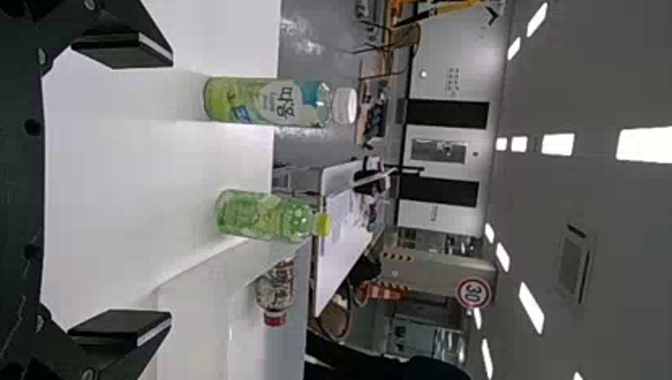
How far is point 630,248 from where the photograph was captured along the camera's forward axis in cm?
285.9

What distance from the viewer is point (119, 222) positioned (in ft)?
1.075

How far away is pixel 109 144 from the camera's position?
1.009 ft

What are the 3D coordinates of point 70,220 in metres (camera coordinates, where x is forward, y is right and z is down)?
(0.282, -0.215, 0.025)

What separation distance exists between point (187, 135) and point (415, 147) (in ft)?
27.688

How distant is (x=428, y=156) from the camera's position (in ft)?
27.679

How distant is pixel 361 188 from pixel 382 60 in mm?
4267

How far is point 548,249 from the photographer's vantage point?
4.624 m

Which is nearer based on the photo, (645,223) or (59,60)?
(59,60)

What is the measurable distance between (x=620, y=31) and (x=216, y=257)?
4.572 meters

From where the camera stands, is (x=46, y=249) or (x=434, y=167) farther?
(x=434, y=167)

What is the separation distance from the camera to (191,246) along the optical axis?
435mm

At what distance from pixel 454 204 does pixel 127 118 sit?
8.647 meters

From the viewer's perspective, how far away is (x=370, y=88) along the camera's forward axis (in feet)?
16.260

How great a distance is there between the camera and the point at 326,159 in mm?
3734

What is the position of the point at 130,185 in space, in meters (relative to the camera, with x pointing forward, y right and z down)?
(0.334, -0.196, -0.005)

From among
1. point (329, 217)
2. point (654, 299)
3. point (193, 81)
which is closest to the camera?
point (193, 81)

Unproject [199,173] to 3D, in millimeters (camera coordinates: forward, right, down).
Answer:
(435, -169, -20)

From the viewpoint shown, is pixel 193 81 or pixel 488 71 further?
pixel 488 71

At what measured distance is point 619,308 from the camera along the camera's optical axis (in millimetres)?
2922

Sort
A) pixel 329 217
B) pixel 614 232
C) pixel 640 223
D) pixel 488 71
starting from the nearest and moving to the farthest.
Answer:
pixel 329 217 < pixel 640 223 < pixel 614 232 < pixel 488 71

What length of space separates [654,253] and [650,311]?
0.431 meters

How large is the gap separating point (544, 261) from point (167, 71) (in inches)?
212.51
